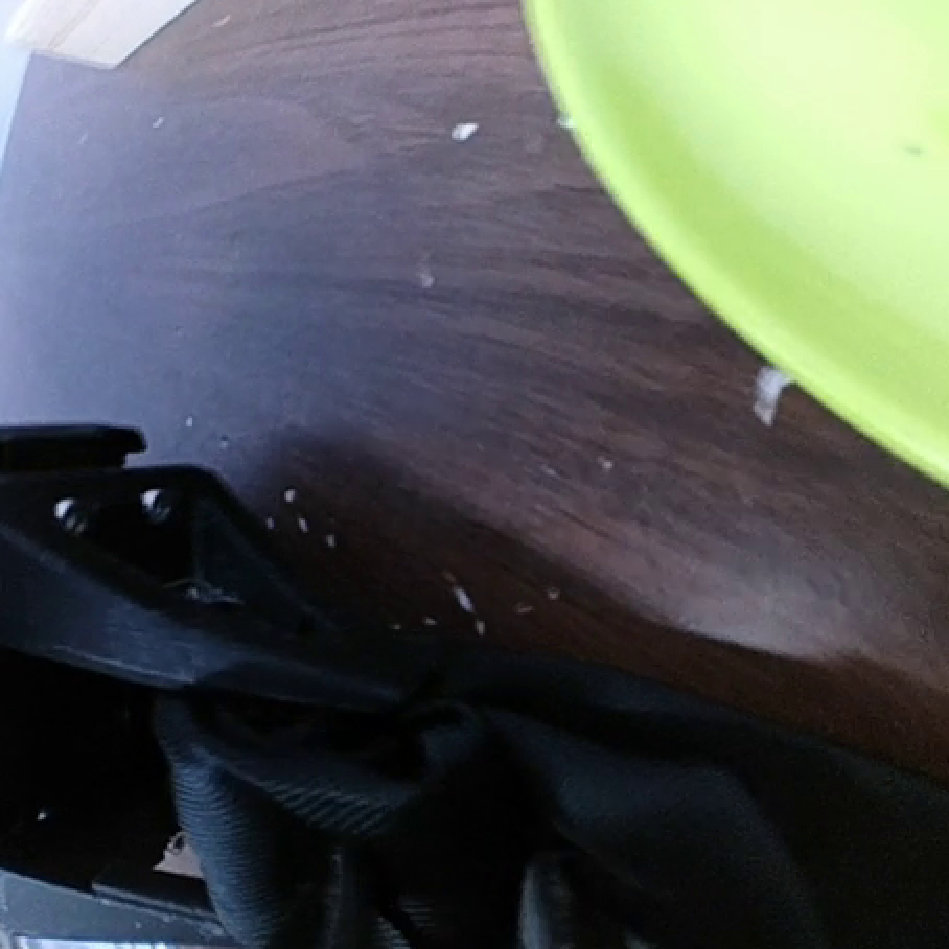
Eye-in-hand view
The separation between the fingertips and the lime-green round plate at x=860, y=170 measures 0.102 metres.
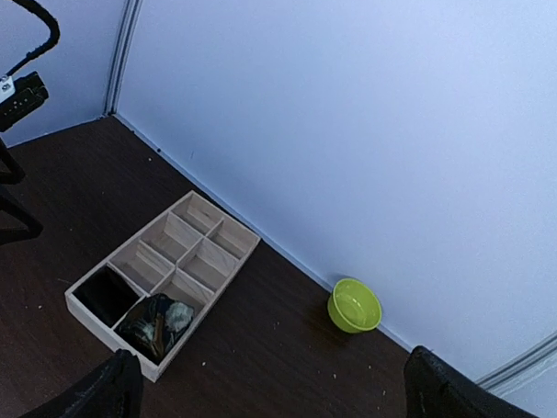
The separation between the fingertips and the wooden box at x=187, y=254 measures 0.413 metres.
